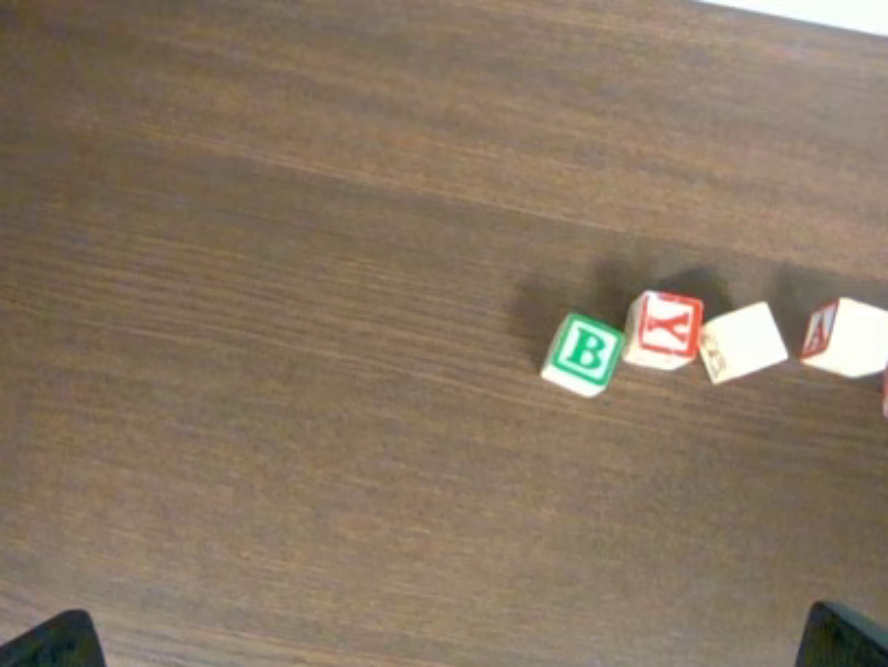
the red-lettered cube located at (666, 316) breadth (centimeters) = 3.5
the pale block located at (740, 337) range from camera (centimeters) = 35.2
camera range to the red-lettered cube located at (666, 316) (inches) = 13.9
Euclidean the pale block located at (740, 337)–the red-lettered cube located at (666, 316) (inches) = 1.5
